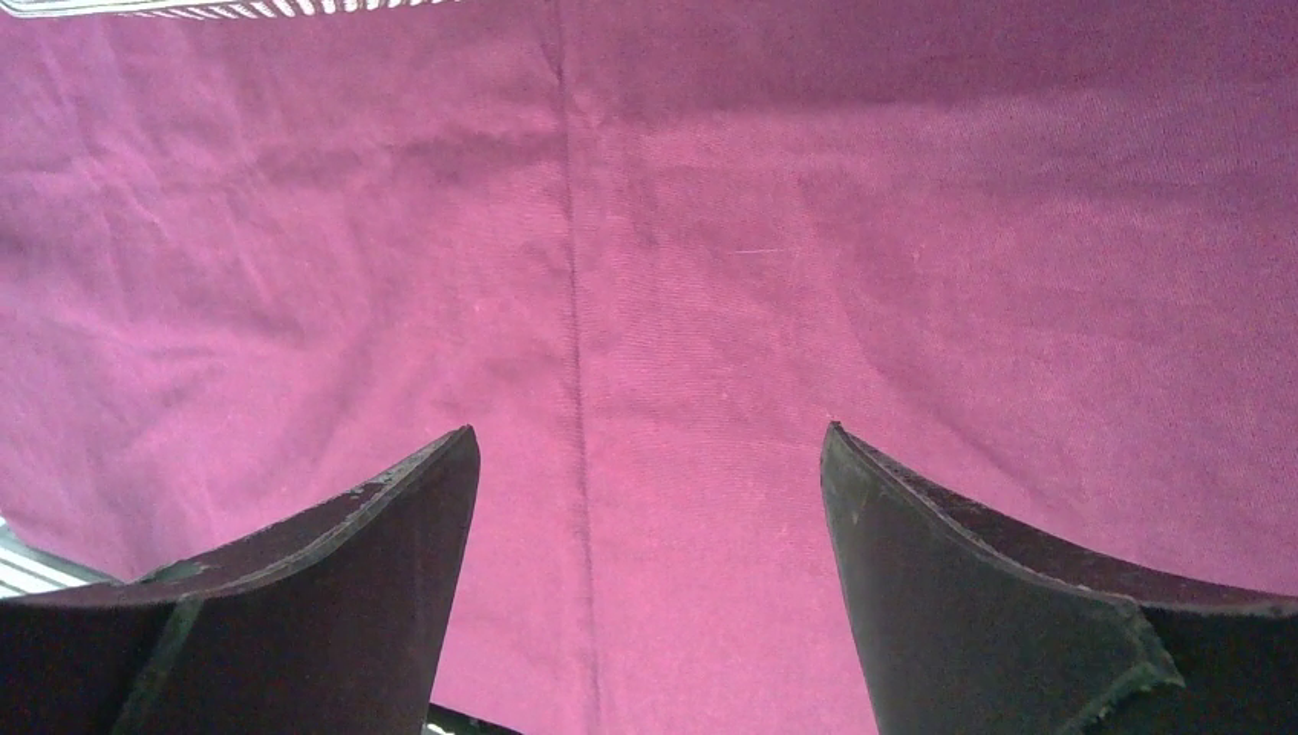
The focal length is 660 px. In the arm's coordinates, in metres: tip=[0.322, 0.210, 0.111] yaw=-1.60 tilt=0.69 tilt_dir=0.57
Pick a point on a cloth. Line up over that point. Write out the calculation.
Cloth: pixel (642, 233)
Spot straight below the gripper: (765, 333)
Offset right in the image ≈ -0.048 m
Offset up in the image ≈ 0.033 m
Image right, in the arm's axes = (cos(yaw), sin(yaw)) = (cos(-1.60), sin(-1.60)) = (-0.029, -1.000)
Image up, in the arm's axes = (-sin(yaw), cos(yaw)) = (1.000, -0.029)
Move = offset right × image right + offset up × image up = -0.048 × (-0.029, -1.000) + 0.033 × (1.000, -0.029) = (0.034, 0.047) m
Goal = tip + move = (0.322, 0.210) + (0.034, 0.047) = (0.356, 0.257) m
Length of the move = √(0.034² + 0.047²) = 0.058 m
Already lined up (within 0.02 m)? 0.058 ≥ 0.02, so no
